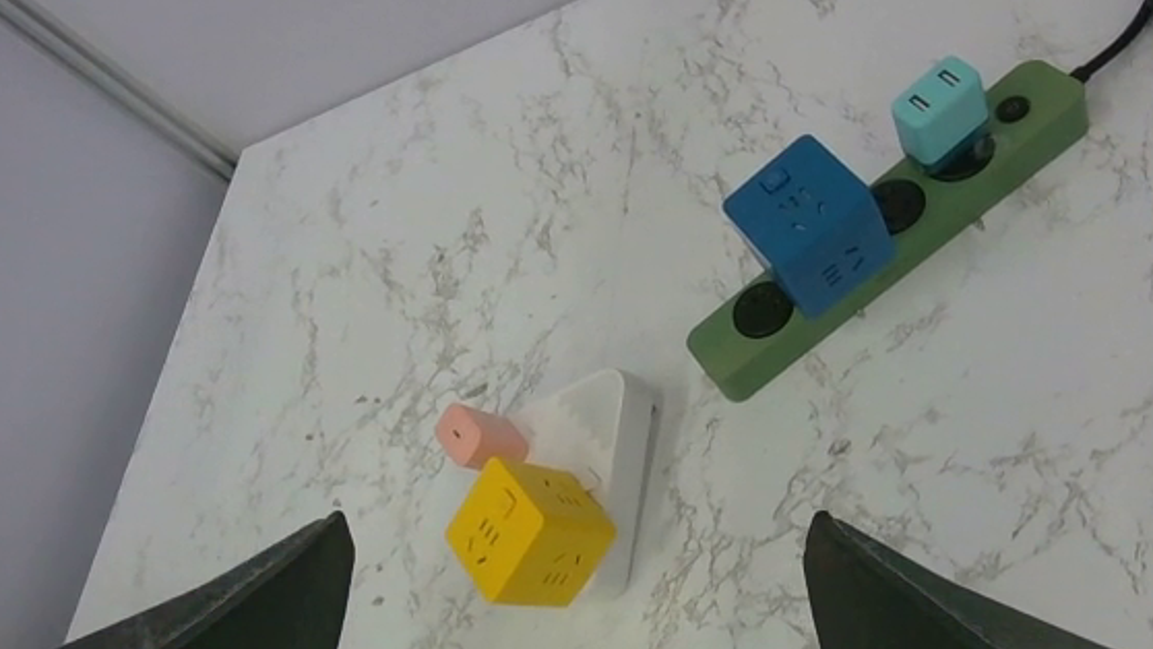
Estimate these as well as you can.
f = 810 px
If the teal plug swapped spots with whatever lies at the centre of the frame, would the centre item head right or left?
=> Right
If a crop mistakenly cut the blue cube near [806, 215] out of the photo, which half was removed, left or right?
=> Right
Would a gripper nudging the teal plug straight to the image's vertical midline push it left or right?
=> Left
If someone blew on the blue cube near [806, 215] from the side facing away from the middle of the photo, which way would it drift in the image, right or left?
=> Left
